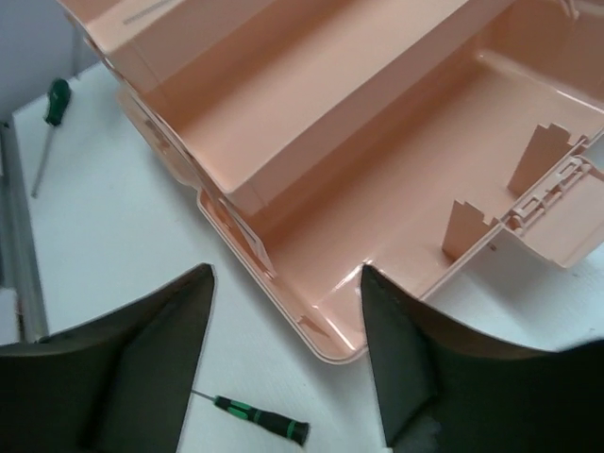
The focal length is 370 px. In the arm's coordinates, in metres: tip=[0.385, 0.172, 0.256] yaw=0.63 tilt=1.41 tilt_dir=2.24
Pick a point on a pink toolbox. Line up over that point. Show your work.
Pink toolbox: pixel (389, 134)
Where the gripper would land: (335, 351)
Error right in the picture ≈ 0.067 m
Error up in the picture ≈ 0.278 m
Picture right, in the arm's axes = (cos(yaw), sin(yaw)) = (cos(0.63), sin(0.63)) = (0.808, 0.589)
Picture up, in the arm's axes = (-sin(yaw), cos(yaw)) = (-0.589, 0.808)
Move = error right × picture right + error up × picture up = 0.067 × (0.808, 0.589) + 0.278 × (-0.589, 0.808) = (-0.110, 0.264) m
New position = tip + move = (0.385, 0.172) + (-0.110, 0.264) = (0.275, 0.436) m
Length of the move = √((-0.110)² + 0.264²) = 0.286 m
Lined up to begin with (within 0.02 m)? 0.286 ≥ 0.02, so no
